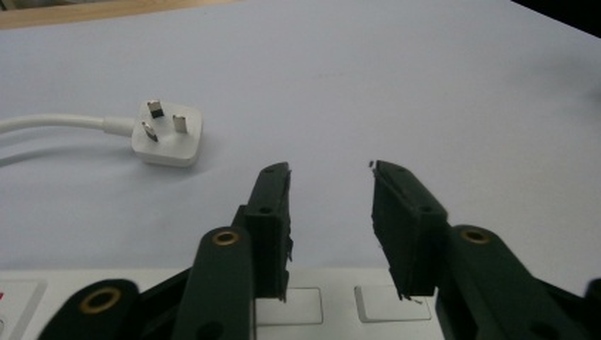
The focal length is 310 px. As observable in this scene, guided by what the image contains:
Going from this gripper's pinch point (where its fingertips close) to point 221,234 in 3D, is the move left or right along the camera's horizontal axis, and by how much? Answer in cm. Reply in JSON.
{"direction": "left", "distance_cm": 2.8}

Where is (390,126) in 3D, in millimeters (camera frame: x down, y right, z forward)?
(-34, 70, 241)

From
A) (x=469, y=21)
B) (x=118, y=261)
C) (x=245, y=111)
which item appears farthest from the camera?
(x=469, y=21)

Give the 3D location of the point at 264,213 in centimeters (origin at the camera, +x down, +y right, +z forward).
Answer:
(1.1, -0.9, 7.6)

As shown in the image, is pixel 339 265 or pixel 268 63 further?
pixel 268 63

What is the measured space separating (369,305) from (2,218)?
18.5 cm

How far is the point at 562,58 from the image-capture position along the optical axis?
0.363m

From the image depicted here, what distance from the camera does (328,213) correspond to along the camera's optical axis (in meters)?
0.180

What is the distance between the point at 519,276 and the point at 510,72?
346 mm

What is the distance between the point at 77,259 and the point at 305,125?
15.9cm

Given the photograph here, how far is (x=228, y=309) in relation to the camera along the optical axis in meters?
0.051

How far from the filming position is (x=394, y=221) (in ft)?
0.276

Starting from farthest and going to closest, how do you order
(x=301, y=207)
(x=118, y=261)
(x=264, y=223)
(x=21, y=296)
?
(x=301, y=207)
(x=118, y=261)
(x=21, y=296)
(x=264, y=223)

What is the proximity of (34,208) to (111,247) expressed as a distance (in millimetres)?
50

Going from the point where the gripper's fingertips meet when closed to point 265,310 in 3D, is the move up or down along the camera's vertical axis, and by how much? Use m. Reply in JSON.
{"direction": "down", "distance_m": 0.046}

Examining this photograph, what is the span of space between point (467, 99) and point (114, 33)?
0.335m

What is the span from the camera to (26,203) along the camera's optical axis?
0.535 ft

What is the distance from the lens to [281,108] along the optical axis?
9.48 inches

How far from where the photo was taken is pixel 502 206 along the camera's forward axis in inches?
7.82

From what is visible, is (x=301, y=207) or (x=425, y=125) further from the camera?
(x=425, y=125)

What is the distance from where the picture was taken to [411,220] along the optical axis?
74 mm

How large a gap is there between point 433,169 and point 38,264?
231mm

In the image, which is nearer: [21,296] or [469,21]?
[21,296]

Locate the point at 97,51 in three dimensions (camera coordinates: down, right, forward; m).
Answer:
(-0.104, -0.178, 0.266)

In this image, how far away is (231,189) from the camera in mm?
184

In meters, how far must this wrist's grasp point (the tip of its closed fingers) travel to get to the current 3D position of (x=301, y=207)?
0.069

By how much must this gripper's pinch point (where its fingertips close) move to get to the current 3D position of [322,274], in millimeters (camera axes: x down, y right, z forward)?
(36, 0, 16)
